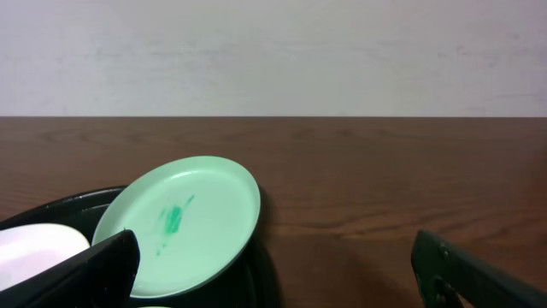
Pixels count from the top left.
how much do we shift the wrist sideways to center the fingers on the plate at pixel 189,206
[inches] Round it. 4 inches left
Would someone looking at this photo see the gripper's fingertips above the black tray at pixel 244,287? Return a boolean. true
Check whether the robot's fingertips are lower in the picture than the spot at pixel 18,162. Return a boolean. true
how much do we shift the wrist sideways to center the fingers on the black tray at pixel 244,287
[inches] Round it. 1 inch left
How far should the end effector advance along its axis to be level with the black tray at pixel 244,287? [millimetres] ~113 millimetres
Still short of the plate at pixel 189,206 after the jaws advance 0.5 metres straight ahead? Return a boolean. false
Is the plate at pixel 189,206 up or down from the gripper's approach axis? down
